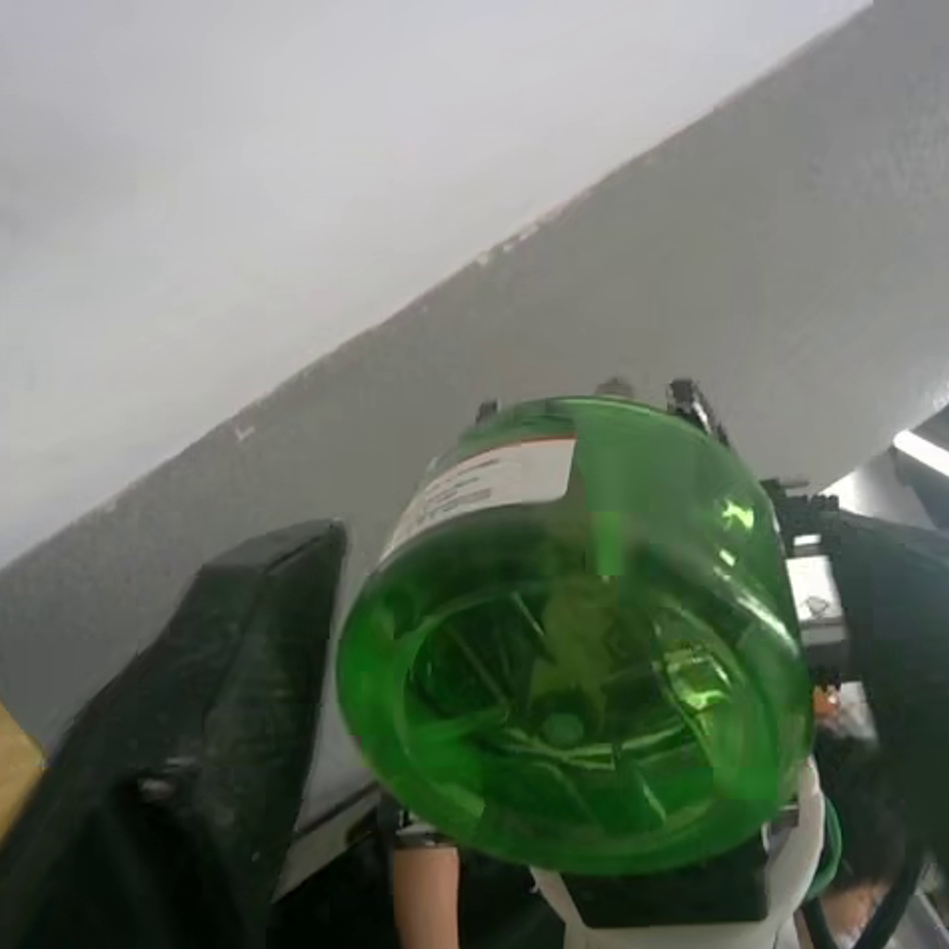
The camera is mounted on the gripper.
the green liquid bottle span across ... 4.9 cm.
